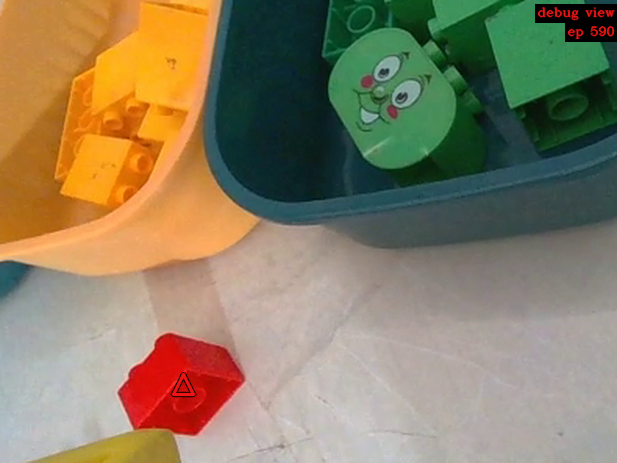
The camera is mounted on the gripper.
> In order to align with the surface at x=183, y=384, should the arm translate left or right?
left
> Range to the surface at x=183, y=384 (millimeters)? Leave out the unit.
222
